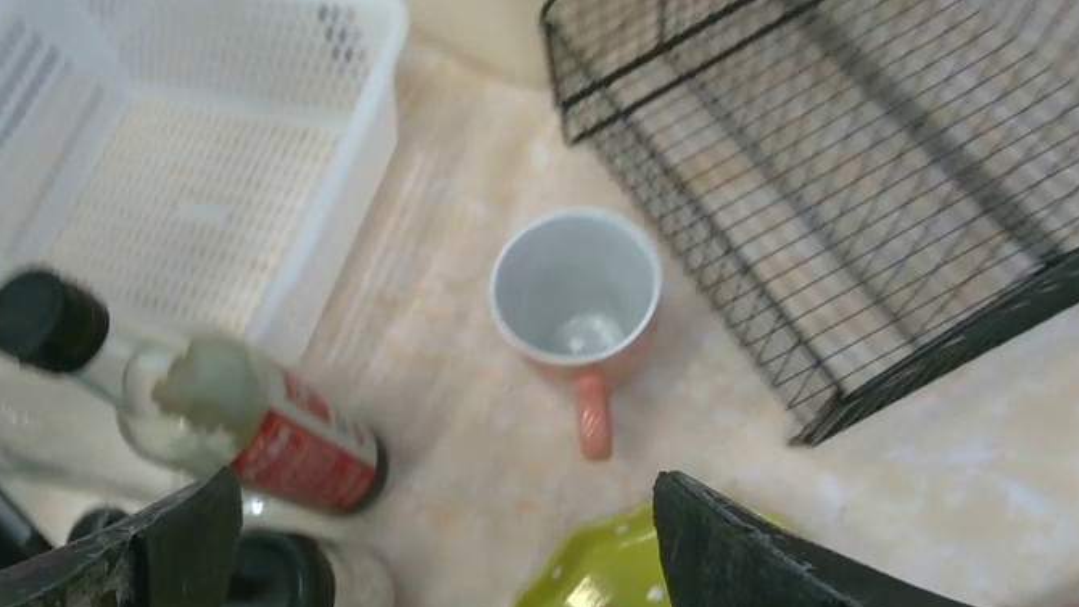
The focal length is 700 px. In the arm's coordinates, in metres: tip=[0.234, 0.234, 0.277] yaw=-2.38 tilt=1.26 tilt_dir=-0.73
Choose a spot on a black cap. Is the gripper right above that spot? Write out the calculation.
Black cap: pixel (44, 324)
Going straight down, the gripper lands at: (566, 596)
Gap right in the image ≈ -0.132 m
Gap up in the image ≈ 0.061 m
Image right, in the arm's axes = (cos(yaw), sin(yaw)) = (cos(-2.38), sin(-2.38)) = (-0.724, -0.690)
Image up, in the arm's axes = (-sin(yaw), cos(yaw)) = (0.690, -0.724)
Move = gap right × image right + gap up × image up = -0.132 × (-0.724, -0.690) + 0.061 × (0.690, -0.724) = (0.138, 0.047) m
New position = tip + move = (0.234, 0.234) + (0.138, 0.047) = (0.372, 0.281) m
Distance to move = √(0.138² + 0.047²) = 0.146 m
Lined up (within 0.02 m)? 0.146 ≥ 0.02, so no
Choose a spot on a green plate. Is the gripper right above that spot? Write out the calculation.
Green plate: pixel (603, 573)
Going straight down, the gripper lands at: (566, 596)
Gap right in the image ≈ 0.020 m
Gap up in the image ≈ 0.011 m
Image right, in the arm's axes = (cos(yaw), sin(yaw)) = (cos(-2.38), sin(-2.38)) = (-0.724, -0.690)
Image up, in the arm's axes = (-sin(yaw), cos(yaw)) = (0.690, -0.724)
Move = gap right × image right + gap up × image up = 0.020 × (-0.724, -0.690) + 0.011 × (0.690, -0.724) = (-0.007, -0.022) m
New position = tip + move = (0.234, 0.234) + (-0.007, -0.022) = (0.227, 0.212) m
Distance to move = √((-0.007)² + (-0.022)²) = 0.023 m
Lined up (within 0.02 m)? 0.023 ≥ 0.02, so no
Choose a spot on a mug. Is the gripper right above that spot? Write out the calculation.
Mug: pixel (575, 292)
Going straight down, the gripper lands at: (566, 596)
Gap right in the image ≈ 0.018 m
Gap up in the image ≈ 0.160 m
Image right, in the arm's axes = (cos(yaw), sin(yaw)) = (cos(-2.38), sin(-2.38)) = (-0.724, -0.690)
Image up, in the arm's axes = (-sin(yaw), cos(yaw)) = (0.690, -0.724)
Move = gap right × image right + gap up × image up = 0.018 × (-0.724, -0.690) + 0.160 × (0.690, -0.724) = (0.097, -0.128) m
New position = tip + move = (0.234, 0.234) + (0.097, -0.128) = (0.331, 0.106) m
Distance to move = √(0.097² + (-0.128)²) = 0.161 m
Lined up (within 0.02 m)? 0.161 ≥ 0.02, so no
